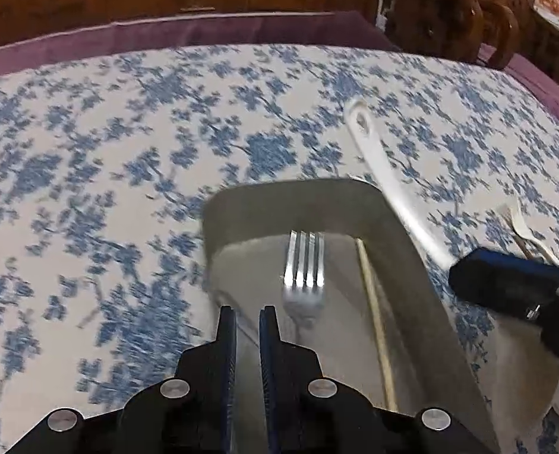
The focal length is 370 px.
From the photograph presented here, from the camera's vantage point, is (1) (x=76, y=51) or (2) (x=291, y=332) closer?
(2) (x=291, y=332)

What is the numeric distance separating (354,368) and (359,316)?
0.121 ft

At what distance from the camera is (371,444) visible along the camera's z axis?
0.062m

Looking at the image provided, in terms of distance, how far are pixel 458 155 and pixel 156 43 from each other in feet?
2.456

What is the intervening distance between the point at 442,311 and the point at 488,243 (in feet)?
0.488

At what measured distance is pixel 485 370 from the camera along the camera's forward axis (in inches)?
8.38

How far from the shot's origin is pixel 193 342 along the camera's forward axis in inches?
8.27

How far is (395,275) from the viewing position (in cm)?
23.3

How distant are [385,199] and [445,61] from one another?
53.0cm

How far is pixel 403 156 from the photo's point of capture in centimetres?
36.1

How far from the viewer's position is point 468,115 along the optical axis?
45.2 cm

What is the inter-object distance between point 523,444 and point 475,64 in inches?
30.84

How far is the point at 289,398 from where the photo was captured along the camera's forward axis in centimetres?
7.9

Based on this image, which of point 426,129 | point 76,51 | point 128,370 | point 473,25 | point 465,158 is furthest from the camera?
point 76,51

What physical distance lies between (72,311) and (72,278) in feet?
0.092

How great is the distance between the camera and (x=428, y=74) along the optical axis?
0.531 meters

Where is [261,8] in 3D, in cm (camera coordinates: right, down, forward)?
(-4.4, -69.5, 101.0)

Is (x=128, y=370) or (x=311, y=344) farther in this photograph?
(x=311, y=344)

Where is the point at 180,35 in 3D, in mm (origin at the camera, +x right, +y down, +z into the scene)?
(-245, -496, 824)

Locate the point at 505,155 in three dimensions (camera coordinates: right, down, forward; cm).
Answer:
(29.3, -9.1, 39.9)

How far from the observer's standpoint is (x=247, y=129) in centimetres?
36.1

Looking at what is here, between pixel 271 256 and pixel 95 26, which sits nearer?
pixel 271 256

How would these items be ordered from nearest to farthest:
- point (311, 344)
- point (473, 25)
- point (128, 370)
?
point (128, 370), point (311, 344), point (473, 25)
